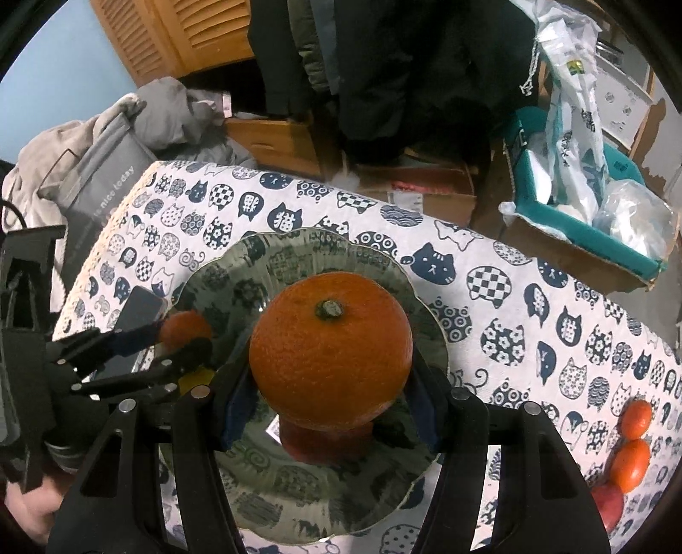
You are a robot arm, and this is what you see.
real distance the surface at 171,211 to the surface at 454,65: 19.4 inches
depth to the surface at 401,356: 3.2 inches
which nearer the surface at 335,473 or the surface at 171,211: The surface at 335,473
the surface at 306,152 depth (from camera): 26.4 inches
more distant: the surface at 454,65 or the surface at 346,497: The surface at 454,65
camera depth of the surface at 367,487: 5.8 inches
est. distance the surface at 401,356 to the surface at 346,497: 6.2 inches
